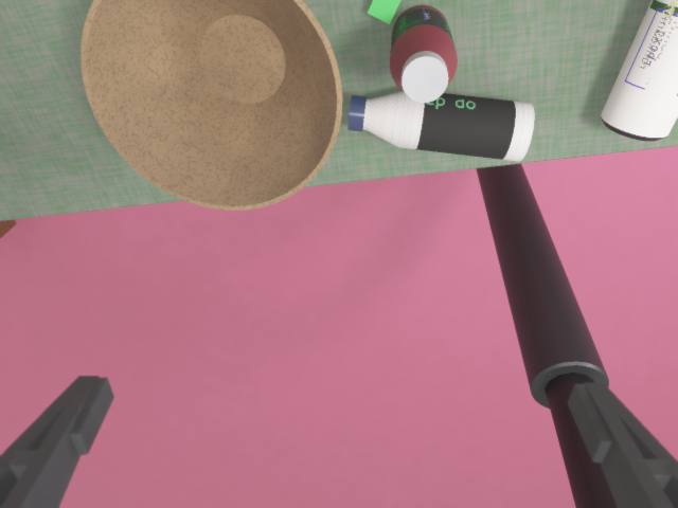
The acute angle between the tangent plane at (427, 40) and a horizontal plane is 65 deg.
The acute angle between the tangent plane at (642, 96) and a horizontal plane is 34 deg.
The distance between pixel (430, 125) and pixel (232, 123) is 18 centimetres.
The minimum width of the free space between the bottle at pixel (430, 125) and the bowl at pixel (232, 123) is 3 centimetres.
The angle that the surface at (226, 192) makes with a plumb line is 23 deg.
